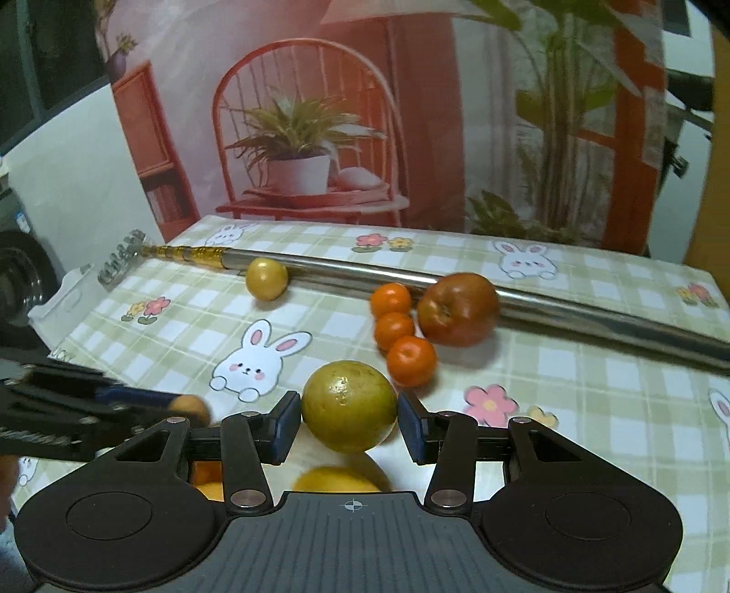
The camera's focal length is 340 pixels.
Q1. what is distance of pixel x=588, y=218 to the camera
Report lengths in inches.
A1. 19.8 in

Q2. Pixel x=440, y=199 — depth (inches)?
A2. 24.1 in

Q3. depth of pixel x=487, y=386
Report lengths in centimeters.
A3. 24.8 cm

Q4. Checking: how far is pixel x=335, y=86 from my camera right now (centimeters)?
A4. 51.3 cm

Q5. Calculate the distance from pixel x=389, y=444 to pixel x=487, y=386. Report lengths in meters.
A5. 0.089 m

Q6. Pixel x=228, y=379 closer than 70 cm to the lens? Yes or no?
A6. Yes

